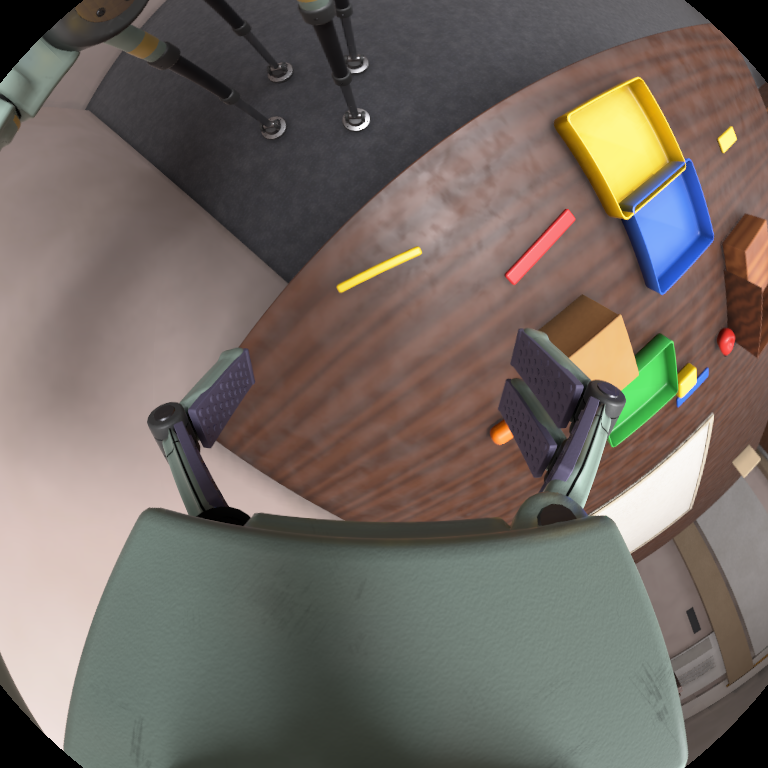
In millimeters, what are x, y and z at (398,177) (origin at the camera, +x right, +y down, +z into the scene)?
(15, -211, 249)

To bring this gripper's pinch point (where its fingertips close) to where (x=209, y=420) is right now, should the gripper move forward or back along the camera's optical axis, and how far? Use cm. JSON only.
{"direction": "back", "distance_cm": 3.7}

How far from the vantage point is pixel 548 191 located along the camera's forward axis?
0.24 m

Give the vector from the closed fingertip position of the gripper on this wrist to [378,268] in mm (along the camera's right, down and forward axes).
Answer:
(-4, -114, 163)

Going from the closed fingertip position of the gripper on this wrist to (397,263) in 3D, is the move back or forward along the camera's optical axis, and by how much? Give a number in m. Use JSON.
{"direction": "forward", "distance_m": 0.160}

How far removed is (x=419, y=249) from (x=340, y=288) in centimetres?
9.4

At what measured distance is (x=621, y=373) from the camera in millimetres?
275

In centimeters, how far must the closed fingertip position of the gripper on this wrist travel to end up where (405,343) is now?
22.6

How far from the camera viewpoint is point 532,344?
107 millimetres

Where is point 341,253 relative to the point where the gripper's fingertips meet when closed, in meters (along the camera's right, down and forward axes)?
(-0.044, -0.133, 0.163)

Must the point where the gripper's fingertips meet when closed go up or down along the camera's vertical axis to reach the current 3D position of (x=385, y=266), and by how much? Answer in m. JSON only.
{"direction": "up", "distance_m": 0.116}

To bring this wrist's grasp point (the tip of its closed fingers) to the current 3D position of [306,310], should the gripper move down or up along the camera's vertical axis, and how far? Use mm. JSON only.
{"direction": "up", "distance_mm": 78}

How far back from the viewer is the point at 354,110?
0.61 meters

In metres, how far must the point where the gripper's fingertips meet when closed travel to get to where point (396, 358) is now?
0.23

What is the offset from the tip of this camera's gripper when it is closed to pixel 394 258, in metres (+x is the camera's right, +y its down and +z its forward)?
(0.013, -0.123, 0.158)

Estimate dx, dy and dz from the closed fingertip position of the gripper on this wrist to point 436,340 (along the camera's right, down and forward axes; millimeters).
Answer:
(65, -45, 219)

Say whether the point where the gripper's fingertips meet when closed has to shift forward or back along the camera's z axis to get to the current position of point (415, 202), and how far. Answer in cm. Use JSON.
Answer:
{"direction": "forward", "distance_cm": 13.3}

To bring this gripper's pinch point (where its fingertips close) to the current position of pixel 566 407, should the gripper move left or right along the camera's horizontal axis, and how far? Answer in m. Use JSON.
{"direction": "right", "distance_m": 0.062}
